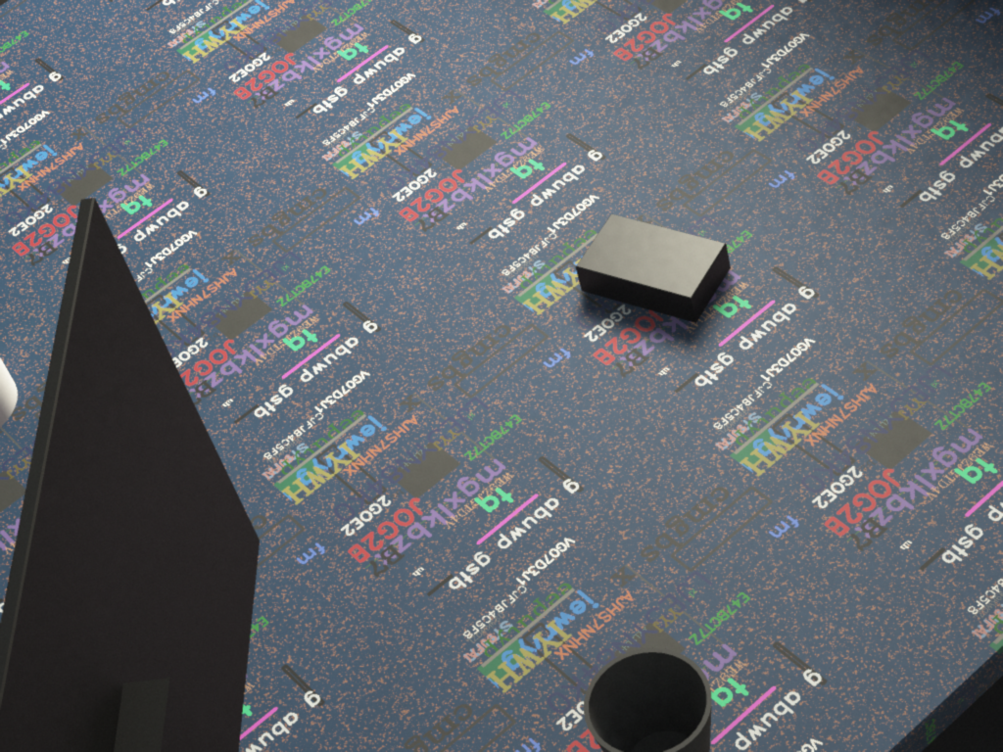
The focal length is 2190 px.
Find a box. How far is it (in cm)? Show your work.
Location: (653, 267)
Edges: (588, 249), (719, 285)
Apparent size = √((719 − 588)² + (285 − 249)²) = 136 px
Real size ≈ 10.1 cm
Distance from the camera = focal length × real size / apparent size = 2190 × 10.1 / 136 = 162.6 cm
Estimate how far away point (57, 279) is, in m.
1.76
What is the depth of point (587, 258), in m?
1.61
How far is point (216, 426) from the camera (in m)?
1.62
